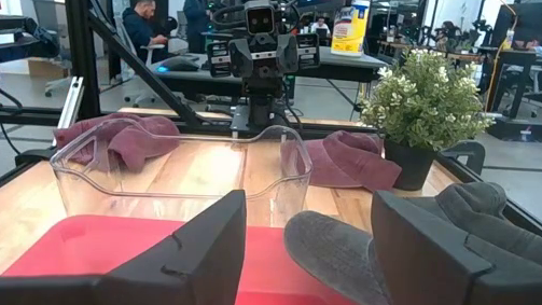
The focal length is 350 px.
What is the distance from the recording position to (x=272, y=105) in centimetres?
75.9

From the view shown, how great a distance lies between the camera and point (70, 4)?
66.0 cm

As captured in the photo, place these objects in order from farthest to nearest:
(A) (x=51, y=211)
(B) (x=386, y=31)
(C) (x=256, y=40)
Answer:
(B) (x=386, y=31)
(C) (x=256, y=40)
(A) (x=51, y=211)

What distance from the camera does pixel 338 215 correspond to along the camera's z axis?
480 mm

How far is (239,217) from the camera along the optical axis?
0.299 ft

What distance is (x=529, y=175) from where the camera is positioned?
9.340ft

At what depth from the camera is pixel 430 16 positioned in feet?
15.970

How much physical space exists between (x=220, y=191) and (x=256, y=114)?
274 mm

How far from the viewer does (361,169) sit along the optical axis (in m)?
0.544

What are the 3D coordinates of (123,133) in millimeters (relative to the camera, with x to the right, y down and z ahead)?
(-240, -32, 574)

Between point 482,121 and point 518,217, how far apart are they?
143 mm

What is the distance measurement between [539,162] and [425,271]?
3933 millimetres

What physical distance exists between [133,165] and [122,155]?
26mm

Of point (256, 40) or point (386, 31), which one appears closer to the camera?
point (256, 40)

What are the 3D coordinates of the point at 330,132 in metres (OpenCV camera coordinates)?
(0.137, -0.047, 0.798)

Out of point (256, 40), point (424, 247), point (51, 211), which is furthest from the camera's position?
point (256, 40)

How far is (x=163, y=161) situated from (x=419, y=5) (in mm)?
5268

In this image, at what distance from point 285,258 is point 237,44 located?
360 millimetres

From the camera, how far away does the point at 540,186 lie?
2664 millimetres

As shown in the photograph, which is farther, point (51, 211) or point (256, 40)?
point (256, 40)

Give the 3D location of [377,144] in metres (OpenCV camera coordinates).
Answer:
(0.172, -0.012, 0.557)

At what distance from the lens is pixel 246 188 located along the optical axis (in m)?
0.539
